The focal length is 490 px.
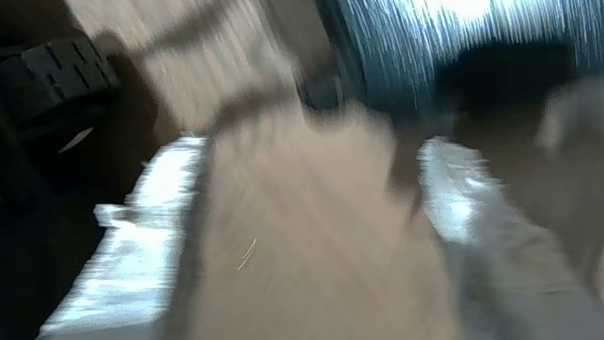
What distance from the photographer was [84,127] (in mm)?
475

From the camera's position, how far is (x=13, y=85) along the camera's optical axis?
377mm

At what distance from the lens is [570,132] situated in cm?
38.2

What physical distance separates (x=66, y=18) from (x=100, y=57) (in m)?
0.096

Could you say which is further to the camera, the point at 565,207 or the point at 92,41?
the point at 92,41

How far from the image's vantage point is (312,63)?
437 millimetres

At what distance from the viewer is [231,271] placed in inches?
21.17

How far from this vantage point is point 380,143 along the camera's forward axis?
1.410 ft

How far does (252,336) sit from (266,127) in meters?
0.250

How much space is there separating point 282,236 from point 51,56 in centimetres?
27.2

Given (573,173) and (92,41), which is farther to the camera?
(92,41)

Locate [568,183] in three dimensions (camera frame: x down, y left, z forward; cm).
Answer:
(1.1, -20.9, 39.2)

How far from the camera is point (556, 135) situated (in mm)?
386

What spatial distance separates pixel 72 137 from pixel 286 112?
208 millimetres

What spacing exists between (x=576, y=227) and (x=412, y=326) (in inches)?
6.68

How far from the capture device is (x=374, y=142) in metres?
0.431

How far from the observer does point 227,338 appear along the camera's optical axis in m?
0.571

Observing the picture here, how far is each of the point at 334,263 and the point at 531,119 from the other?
0.217 m

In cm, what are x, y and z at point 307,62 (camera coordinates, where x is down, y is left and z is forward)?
(-9.5, -0.4, 43.5)

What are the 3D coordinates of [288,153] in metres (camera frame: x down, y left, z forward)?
(-0.015, 0.014, 0.466)
